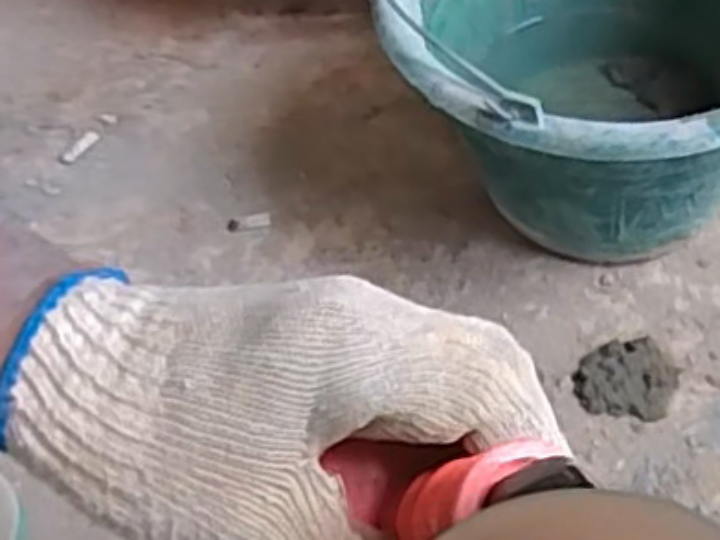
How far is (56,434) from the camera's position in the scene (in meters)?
0.301

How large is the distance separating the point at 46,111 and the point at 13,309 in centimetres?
51.2

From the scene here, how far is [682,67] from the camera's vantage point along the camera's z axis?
68.0 cm

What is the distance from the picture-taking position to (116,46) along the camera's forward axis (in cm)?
81.8

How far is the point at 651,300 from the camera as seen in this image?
2.127 ft

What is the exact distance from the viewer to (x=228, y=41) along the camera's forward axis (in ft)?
2.690

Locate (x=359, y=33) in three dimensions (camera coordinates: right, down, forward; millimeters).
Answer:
(1, -180, 814)

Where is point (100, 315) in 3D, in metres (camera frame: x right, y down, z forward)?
(-0.069, 0.012, 0.309)

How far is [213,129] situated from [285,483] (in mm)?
511

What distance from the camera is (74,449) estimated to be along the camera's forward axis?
301mm

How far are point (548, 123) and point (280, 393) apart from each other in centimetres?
27.9

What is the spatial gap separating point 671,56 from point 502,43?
0.114 metres

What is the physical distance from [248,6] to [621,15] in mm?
296

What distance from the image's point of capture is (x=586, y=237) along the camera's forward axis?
63.3 centimetres

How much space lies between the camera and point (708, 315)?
25.11 inches

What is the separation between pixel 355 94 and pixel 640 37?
21.1cm

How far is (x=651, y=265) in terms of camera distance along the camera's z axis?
659mm

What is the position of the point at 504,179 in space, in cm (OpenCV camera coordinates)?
(8.8, -5.5, 63.8)
